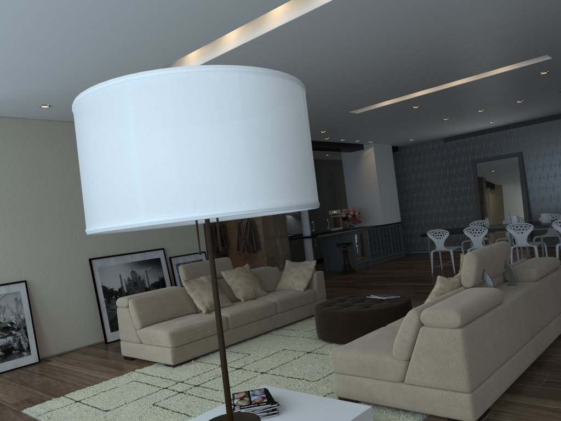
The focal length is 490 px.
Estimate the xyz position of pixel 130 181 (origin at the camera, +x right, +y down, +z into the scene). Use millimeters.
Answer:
(-365, -71, 1178)

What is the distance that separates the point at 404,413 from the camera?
3.11m

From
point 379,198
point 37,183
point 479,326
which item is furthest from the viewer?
point 379,198

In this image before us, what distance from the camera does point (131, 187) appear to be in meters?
1.18

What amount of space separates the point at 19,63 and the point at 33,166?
2.11 meters

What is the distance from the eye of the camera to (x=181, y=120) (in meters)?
1.16

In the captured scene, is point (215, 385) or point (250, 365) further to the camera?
point (250, 365)

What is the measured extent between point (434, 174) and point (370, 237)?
282 cm

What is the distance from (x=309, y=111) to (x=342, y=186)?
7504 millimetres

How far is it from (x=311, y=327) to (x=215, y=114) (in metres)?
4.96

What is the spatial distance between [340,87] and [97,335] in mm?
4631

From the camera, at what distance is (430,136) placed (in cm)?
1217

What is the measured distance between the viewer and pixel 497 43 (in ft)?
17.6

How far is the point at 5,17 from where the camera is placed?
345cm

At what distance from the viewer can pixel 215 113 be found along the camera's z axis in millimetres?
1171

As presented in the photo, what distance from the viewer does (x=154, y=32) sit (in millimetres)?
3995

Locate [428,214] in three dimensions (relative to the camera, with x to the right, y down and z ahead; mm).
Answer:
(4039, 97, 13290)

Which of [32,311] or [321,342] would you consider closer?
[321,342]

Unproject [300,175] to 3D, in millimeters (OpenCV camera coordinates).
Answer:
(54, -94, 1314)

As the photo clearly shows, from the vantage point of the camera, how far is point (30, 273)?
597 cm

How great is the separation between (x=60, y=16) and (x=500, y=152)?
1094 cm

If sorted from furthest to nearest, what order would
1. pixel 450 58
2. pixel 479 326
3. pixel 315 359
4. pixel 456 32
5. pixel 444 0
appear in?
pixel 450 58 → pixel 456 32 → pixel 315 359 → pixel 444 0 → pixel 479 326

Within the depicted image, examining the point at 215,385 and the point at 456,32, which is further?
the point at 456,32
